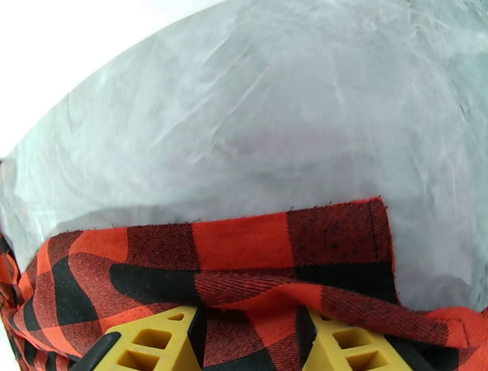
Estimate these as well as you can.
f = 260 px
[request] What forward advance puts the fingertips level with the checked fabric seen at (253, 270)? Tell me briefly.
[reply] About 0.5 inches.
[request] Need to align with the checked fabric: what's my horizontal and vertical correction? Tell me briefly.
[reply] About 0.0 inches to the left and 0.5 inches up.
